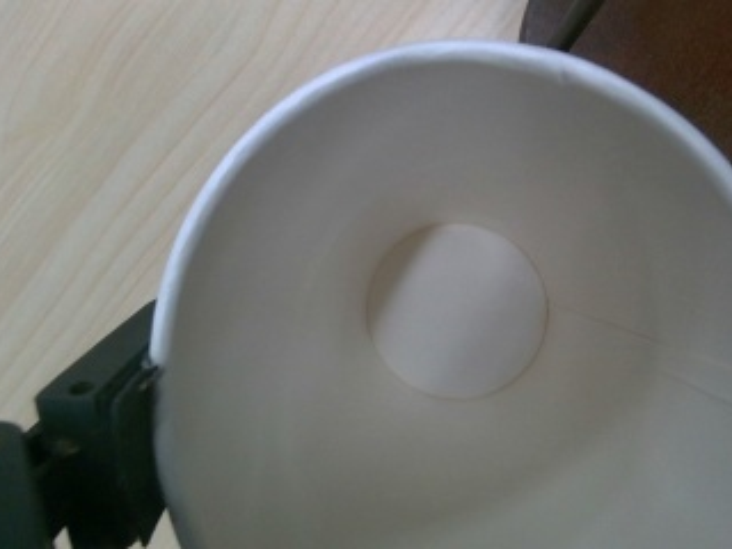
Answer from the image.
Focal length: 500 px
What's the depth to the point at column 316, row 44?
18.0 centimeters

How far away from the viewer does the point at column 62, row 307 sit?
18.8 centimeters

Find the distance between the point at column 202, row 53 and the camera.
18.5 centimeters

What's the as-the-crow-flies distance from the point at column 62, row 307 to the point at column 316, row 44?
13.5 centimeters

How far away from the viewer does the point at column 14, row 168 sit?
19.1 centimeters

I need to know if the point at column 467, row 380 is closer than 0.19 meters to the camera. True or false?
true

